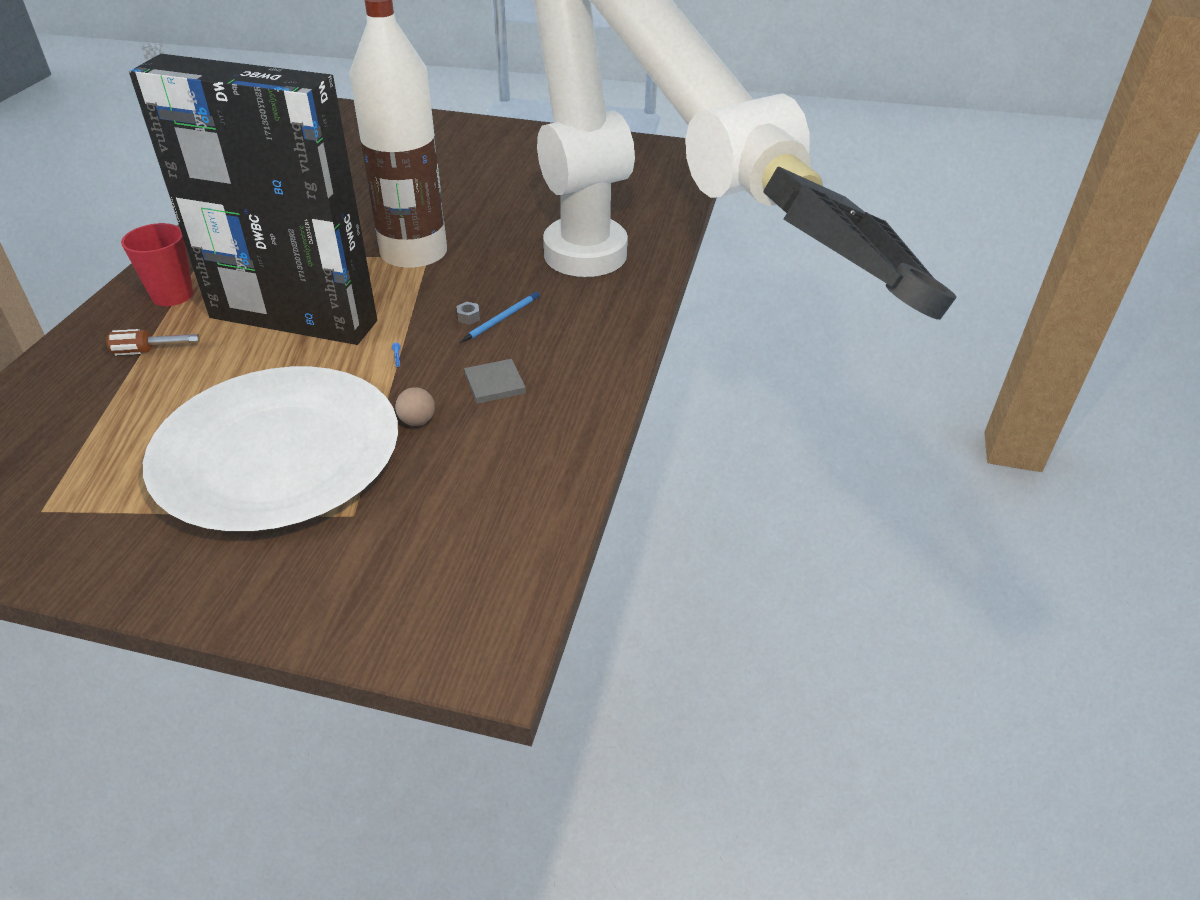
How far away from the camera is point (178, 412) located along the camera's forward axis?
3.080 ft

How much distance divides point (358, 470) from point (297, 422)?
0.370 feet

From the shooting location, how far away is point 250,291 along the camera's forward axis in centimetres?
104.8

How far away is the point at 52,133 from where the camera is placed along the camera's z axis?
10.768 ft

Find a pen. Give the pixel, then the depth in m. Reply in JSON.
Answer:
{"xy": [501, 316], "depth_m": 1.094}

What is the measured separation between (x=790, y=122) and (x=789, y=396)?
4.556 feet

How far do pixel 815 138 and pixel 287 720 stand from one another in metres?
2.703

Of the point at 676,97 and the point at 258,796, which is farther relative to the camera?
the point at 258,796

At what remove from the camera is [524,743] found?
0.717 metres

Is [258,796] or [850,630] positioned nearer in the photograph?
[258,796]

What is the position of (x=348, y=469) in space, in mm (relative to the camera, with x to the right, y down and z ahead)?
(-244, 19, 893)

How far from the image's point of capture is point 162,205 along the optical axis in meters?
2.899

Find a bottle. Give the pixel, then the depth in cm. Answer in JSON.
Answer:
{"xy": [398, 141], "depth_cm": 107.2}

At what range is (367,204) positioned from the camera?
4.294ft

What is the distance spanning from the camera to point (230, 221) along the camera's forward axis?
0.988 meters

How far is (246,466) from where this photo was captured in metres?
0.901

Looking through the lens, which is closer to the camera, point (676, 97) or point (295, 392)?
point (676, 97)

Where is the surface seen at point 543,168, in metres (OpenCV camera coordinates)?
(-0.069, -0.344, 1.126)

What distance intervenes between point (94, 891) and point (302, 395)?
0.908m
